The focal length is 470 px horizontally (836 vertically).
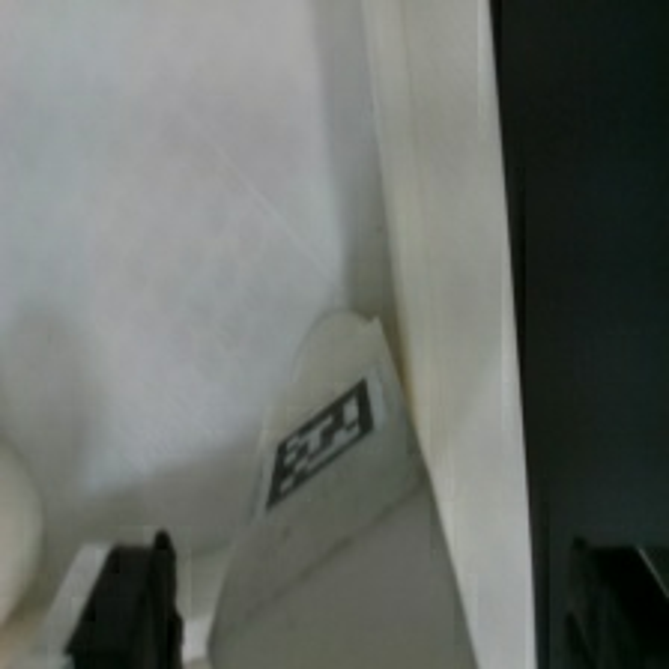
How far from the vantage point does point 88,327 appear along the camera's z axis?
0.15 m

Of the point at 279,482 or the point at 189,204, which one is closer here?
the point at 279,482

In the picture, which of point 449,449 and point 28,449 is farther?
point 28,449

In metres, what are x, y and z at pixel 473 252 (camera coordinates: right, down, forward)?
(0.035, -0.011, 0.123)

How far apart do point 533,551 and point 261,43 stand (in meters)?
0.13

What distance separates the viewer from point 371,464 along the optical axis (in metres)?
0.07

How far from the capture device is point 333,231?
0.481ft

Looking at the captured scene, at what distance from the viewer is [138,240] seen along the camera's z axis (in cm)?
14.5

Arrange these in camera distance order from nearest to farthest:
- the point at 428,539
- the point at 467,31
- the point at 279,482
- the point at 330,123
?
1. the point at 428,539
2. the point at 279,482
3. the point at 467,31
4. the point at 330,123

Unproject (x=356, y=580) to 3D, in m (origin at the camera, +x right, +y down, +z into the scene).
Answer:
(0.002, 0.018, 0.061)

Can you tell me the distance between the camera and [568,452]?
156mm

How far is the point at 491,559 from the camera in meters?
0.13

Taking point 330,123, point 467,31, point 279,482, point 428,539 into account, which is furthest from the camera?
point 330,123

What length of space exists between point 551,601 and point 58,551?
6.50 inches

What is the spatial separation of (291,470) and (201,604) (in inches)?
2.52

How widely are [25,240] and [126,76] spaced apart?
1.68 inches

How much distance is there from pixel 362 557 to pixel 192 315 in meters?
0.10

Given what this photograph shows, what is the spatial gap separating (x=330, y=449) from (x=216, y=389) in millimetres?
74

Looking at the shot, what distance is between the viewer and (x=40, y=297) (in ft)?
0.48

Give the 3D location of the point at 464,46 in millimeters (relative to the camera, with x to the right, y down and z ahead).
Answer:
(31, -40, 118)

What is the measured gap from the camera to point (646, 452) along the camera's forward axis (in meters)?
0.16

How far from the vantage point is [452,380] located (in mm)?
127

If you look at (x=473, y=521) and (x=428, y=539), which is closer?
(x=428, y=539)
